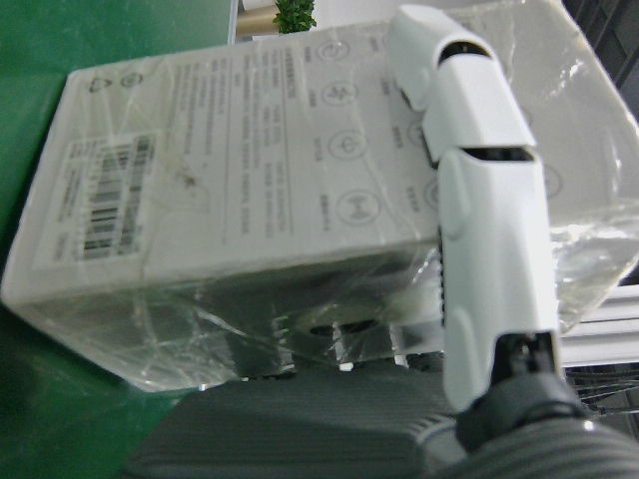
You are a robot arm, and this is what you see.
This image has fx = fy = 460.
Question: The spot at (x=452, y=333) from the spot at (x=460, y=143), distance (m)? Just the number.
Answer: 0.051

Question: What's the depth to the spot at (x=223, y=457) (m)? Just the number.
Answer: 0.115

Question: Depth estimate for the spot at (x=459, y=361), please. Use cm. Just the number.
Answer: 11.5

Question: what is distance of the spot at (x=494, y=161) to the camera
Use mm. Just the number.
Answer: 123

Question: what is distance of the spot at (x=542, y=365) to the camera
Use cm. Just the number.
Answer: 10.8

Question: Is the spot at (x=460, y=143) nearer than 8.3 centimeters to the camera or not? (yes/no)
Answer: No

